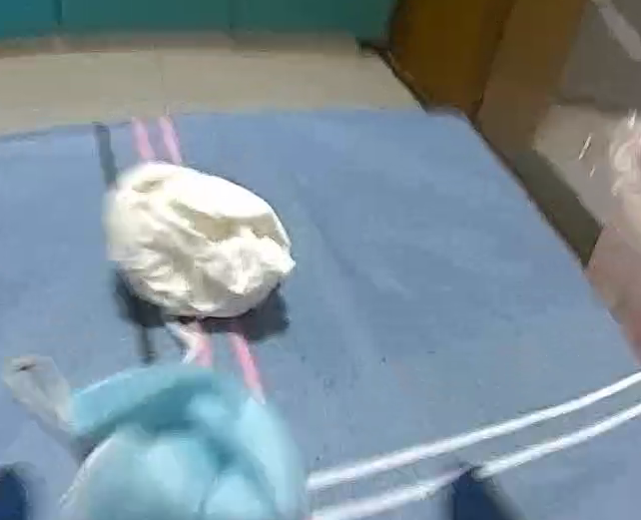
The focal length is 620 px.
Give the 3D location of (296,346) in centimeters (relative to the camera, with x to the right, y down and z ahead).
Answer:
(-0.9, 3.2, 22.9)

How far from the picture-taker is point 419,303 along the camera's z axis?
257 millimetres

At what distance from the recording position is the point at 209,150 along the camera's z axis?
314 millimetres

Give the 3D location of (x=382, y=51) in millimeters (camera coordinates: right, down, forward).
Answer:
(183, -576, 1631)

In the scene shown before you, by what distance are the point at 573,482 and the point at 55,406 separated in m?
0.19

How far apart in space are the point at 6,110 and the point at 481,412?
1.19 meters

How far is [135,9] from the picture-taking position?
1.33 meters

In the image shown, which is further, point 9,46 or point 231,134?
point 9,46

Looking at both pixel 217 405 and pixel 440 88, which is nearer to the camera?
pixel 217 405

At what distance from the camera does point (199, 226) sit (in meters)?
0.21

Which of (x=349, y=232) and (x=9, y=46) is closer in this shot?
(x=349, y=232)

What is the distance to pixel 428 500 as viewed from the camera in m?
0.19

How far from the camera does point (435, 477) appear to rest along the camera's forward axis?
0.641 ft

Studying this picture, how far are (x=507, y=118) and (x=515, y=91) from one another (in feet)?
0.19

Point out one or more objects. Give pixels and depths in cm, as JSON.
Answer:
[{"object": "light blue wad", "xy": [186, 484], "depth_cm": 11.6}, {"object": "white crumpled wad", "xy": [196, 255], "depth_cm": 21.1}]

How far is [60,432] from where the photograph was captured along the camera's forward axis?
0.18 meters

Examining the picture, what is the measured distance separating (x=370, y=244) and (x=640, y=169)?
16.9 centimetres

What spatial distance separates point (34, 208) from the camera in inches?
10.38
